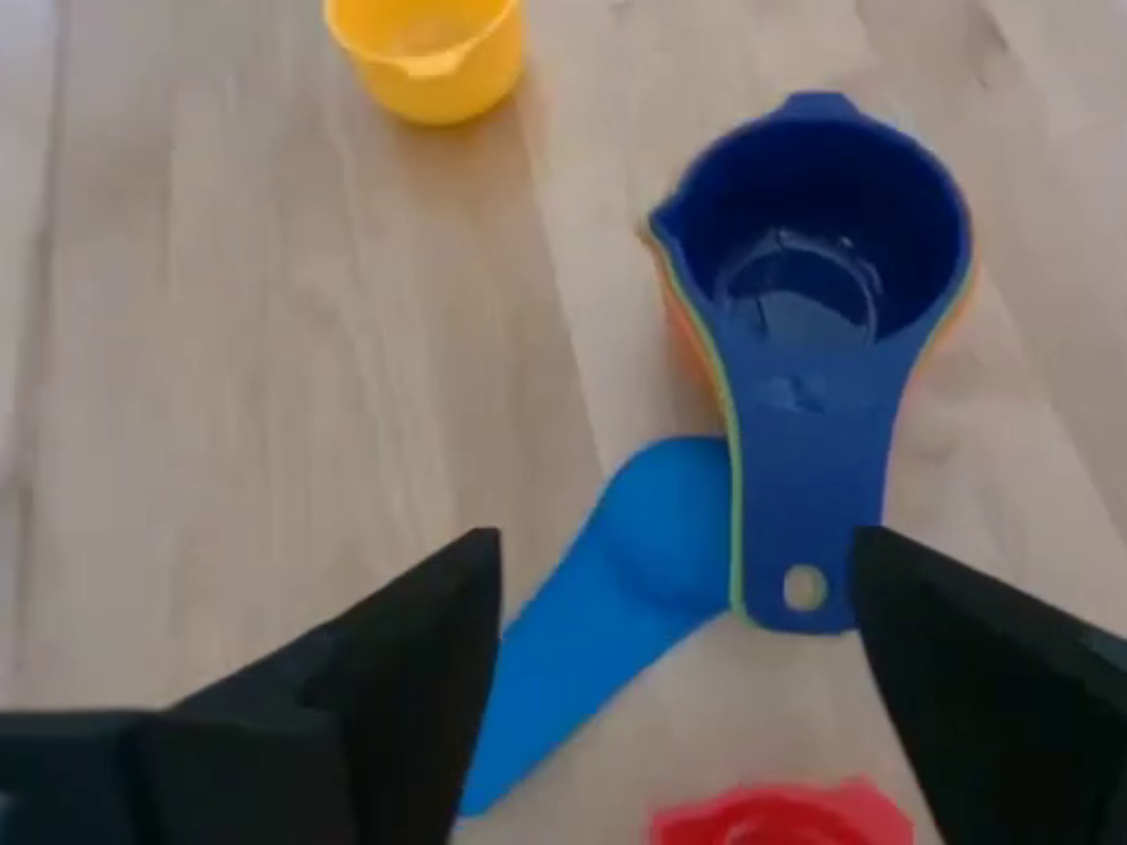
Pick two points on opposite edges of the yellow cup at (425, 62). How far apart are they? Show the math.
Real span ≈ 5.9 cm
Edge pixels: (355, 62), (522, 62)
Apparent span = 522 - 355 = 167 px
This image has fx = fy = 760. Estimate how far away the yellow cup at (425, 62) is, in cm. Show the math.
Depth = focal length × real span / apparent span = 760 × 5.9 / 167 = 26.9 cm
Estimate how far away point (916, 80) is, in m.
0.284
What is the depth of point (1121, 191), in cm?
25.8
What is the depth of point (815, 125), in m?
0.205
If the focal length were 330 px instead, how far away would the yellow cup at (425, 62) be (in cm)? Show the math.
Depth = focal length × real span / apparent span = 330 × 5.9 / 167 = 11.7 cm
